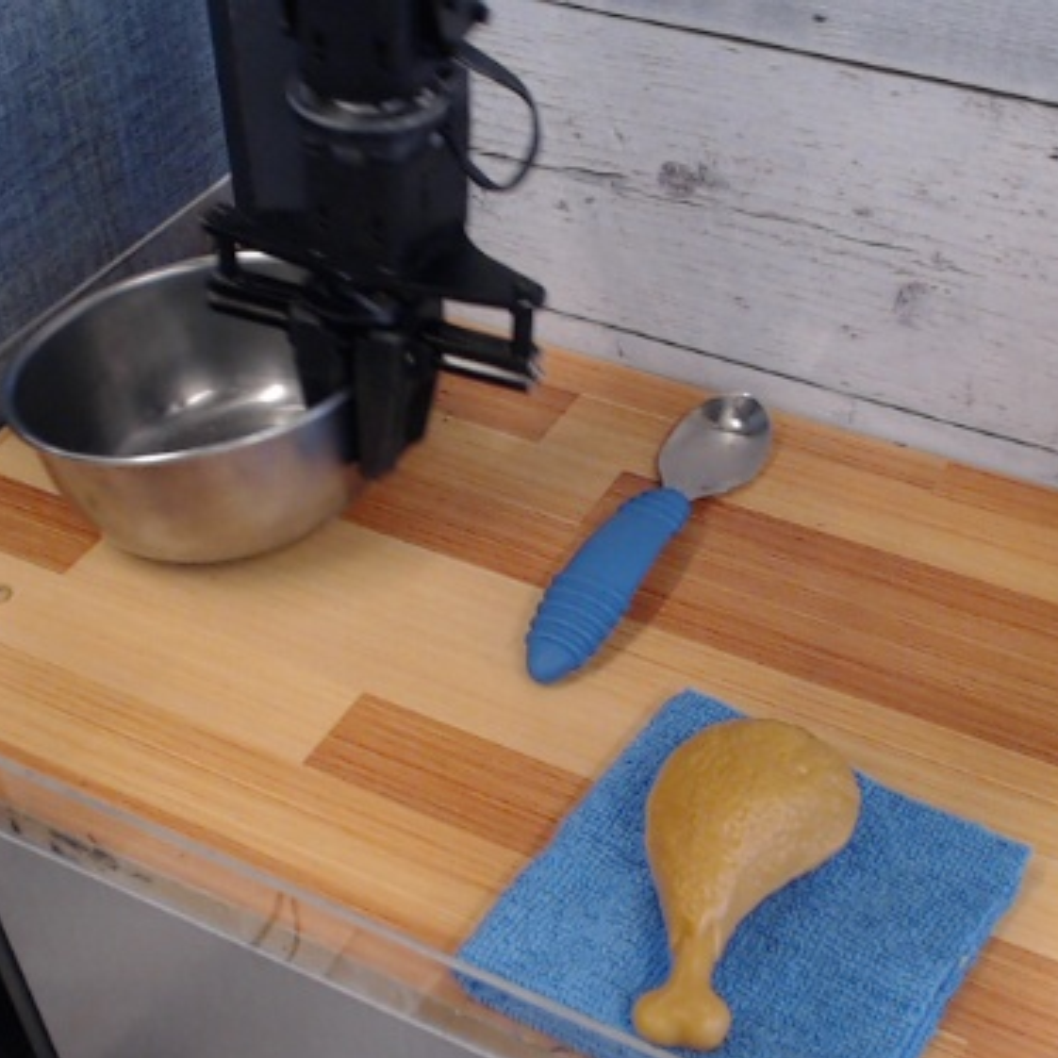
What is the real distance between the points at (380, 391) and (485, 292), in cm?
4.5
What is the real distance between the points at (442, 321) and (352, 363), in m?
0.04
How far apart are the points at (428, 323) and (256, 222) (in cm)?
5.8
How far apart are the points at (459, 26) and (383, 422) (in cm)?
10.9
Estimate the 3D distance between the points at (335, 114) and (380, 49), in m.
0.02
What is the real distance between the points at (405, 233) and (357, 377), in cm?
5.8
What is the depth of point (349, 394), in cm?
50.0
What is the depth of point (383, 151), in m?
0.44
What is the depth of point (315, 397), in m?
0.49
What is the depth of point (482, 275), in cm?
46.5
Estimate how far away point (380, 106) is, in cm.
43.3
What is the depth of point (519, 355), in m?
0.47
